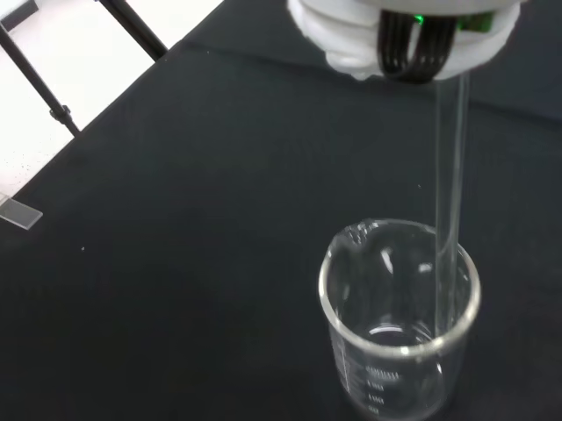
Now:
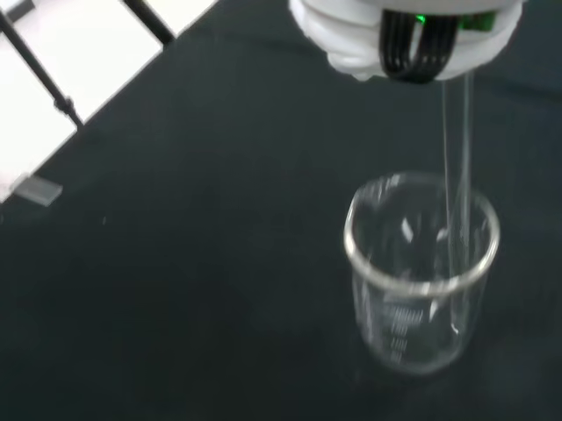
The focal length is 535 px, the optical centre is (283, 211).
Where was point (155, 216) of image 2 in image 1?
[135, 244]
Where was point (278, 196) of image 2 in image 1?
[262, 227]
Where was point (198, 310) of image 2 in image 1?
[174, 348]
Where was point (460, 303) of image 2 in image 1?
[439, 363]
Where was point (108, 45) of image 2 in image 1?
[110, 49]
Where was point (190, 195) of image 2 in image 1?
[173, 222]
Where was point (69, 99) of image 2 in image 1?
[66, 107]
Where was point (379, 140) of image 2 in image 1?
[368, 169]
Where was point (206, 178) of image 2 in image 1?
[190, 205]
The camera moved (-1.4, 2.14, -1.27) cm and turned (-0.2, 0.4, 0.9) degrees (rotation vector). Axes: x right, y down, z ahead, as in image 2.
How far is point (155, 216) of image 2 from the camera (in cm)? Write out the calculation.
Match in image 1: (135, 244)
Lens distortion: small
Corrected for the turn = (135, 244) rotated by (0.2, -0.4, -0.9) degrees = (132, 245)
Shift in y = 245 - 216 = 29 px
Pixels from centre = 245 - 211 = 34 px
Depth = (focal length * move down - pixels from centre * move ahead) / shift = (535 * 2.14 - 34 * (-1.27)) / 29 = (1144.9 - (-43.18)) / 29 = 1188.08 / 29 = 41.0 cm
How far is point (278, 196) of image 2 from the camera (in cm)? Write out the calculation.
Match in image 1: (262, 227)
Lens distortion: small
Corrected for the turn = (262, 227) rotated by (0.2, -0.4, -0.9) degrees = (258, 225)
Shift in y = 225 - 196 = 29 px
Pixels from centre = 225 - 211 = 14 px
Depth = (focal length * move down - pixels from centre * move ahead) / shift = (535 * 2.14 - 14 * (-1.27)) / 29 = (1144.9 - (-17.78)) / 29 = 1162.68 / 29 = 40.1 cm
